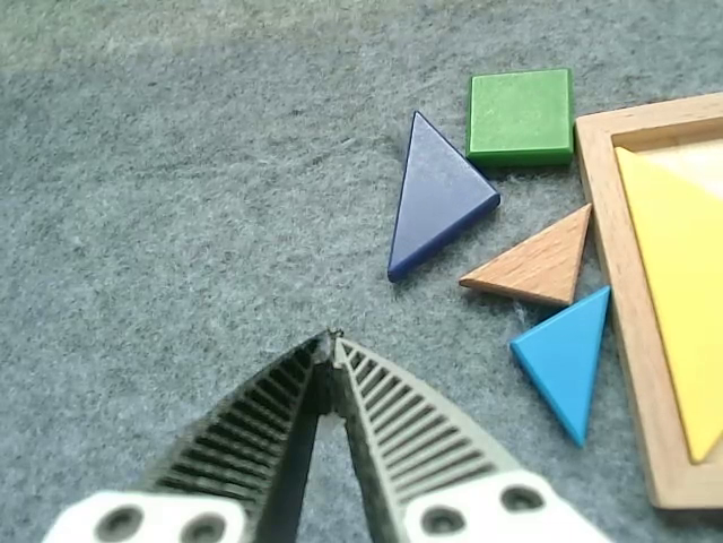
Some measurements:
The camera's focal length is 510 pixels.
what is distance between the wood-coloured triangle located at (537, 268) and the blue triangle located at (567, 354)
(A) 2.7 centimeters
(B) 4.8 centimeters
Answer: (A)
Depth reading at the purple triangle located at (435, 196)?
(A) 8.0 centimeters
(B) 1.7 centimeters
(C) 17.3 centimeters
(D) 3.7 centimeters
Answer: (C)
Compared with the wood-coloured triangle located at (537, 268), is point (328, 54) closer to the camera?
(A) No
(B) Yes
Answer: (A)
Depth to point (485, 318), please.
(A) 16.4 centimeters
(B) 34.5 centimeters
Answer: (A)
